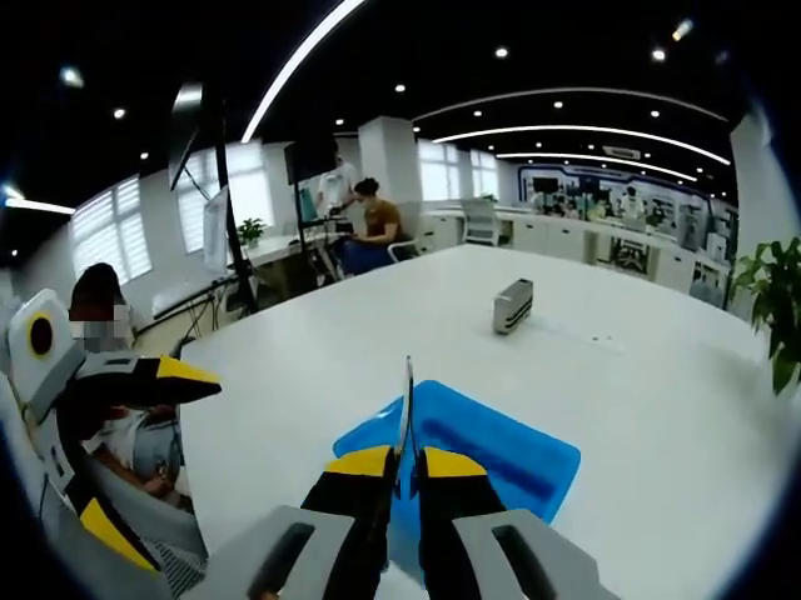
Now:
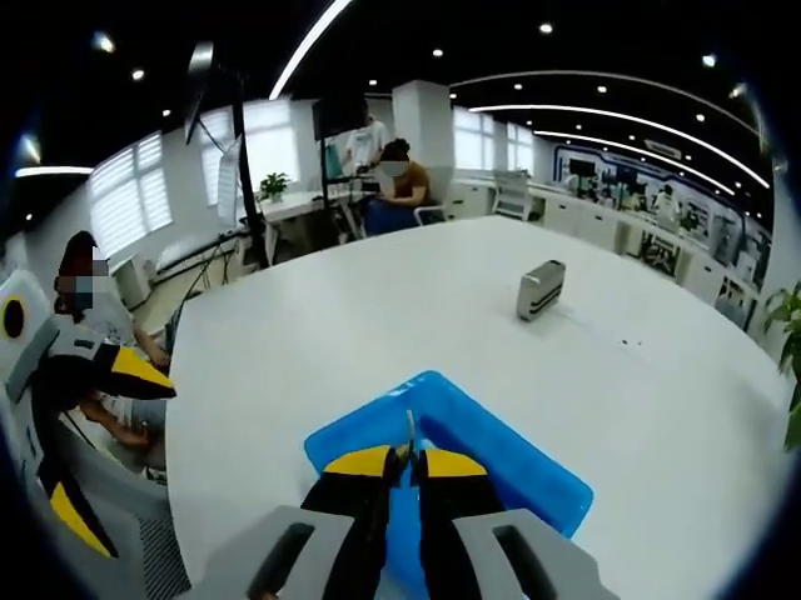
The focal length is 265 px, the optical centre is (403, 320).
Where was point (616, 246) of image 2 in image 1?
[585, 256]
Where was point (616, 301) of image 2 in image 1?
[585, 306]
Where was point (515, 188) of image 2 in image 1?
[482, 214]
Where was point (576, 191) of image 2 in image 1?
[542, 209]
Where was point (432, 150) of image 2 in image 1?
[400, 186]
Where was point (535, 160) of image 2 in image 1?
[499, 184]
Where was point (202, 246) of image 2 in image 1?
[192, 293]
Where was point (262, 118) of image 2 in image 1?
[235, 162]
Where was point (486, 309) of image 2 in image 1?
[466, 329]
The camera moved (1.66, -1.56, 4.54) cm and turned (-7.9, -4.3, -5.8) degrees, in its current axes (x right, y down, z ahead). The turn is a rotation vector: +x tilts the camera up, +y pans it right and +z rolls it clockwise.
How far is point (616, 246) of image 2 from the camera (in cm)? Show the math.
In image 1: (585, 256)
Lens distortion: too large to triangulate
Depth ≈ 183.0 cm
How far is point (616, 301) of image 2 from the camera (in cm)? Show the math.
In image 1: (585, 306)
Lens distortion: too large to triangulate
Depth ≈ 40.7 cm
